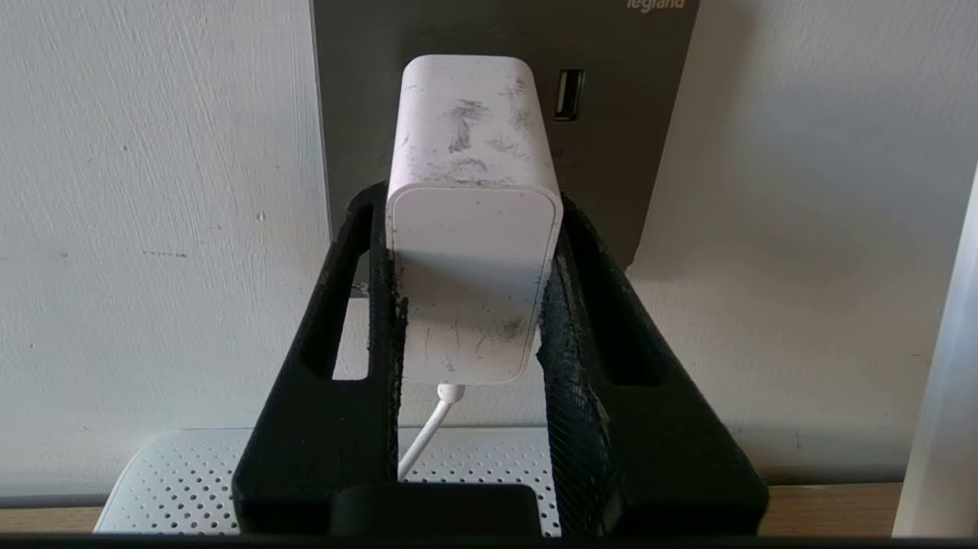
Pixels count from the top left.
Query: length the adapter seen at (472, 214) please
Result: About 7.1 cm.
Query: What's the range from the camera to the router seen at (174, 476)?
Result: About 20.2 cm.
Query: How wide is the adapter seen at (472, 214) where the fingers would close on it?
Result: About 3.0 cm.
Query: I'm wondering how far the adapter seen at (472, 214) is from the router seen at (174, 476).
Result: About 16.1 cm.
Query: For this photo, is the wall socket seen at (628, 75) or the adapter seen at (472, 214) closer to the camera?
Result: The adapter.
